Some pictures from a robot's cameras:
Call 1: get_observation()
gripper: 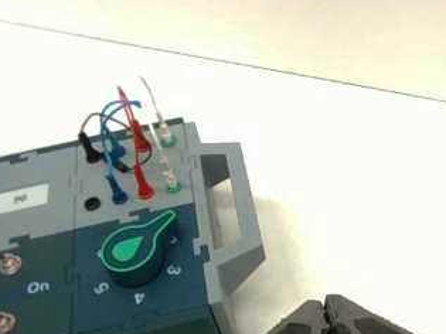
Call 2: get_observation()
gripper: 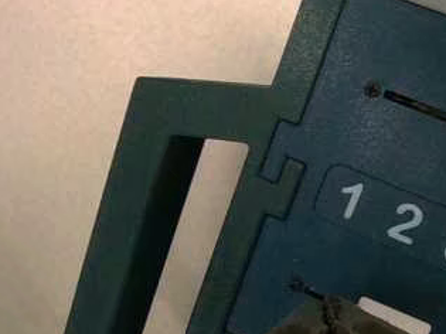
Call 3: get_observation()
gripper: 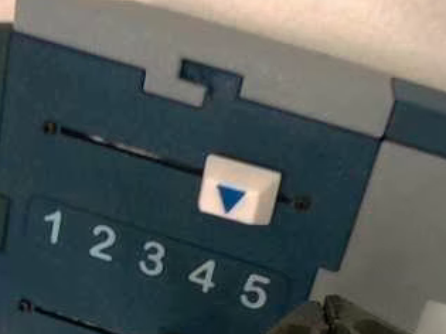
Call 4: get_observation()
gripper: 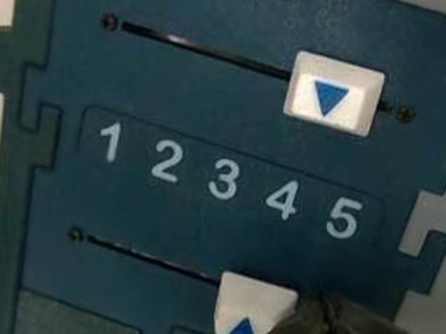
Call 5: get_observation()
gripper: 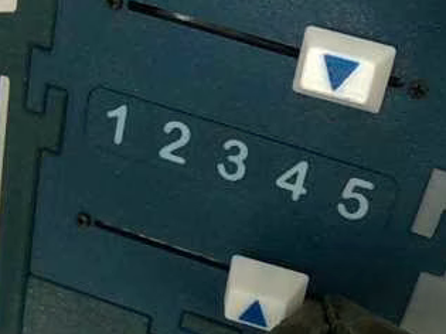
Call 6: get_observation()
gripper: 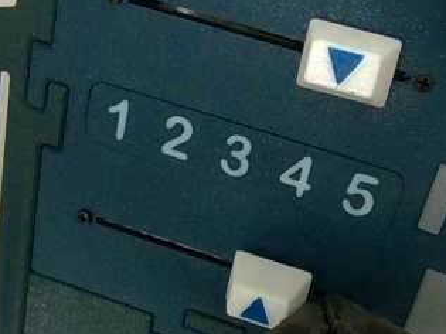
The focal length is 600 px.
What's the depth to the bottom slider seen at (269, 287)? 13.5 cm
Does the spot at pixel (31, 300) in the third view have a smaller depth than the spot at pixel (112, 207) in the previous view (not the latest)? no
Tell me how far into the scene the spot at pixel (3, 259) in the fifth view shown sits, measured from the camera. 17.2 cm
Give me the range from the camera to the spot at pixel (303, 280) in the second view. 16.0 cm
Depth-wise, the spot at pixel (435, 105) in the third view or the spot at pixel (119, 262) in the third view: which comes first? the spot at pixel (435, 105) in the third view
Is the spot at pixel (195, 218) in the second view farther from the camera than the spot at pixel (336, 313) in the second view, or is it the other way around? the spot at pixel (195, 218) in the second view
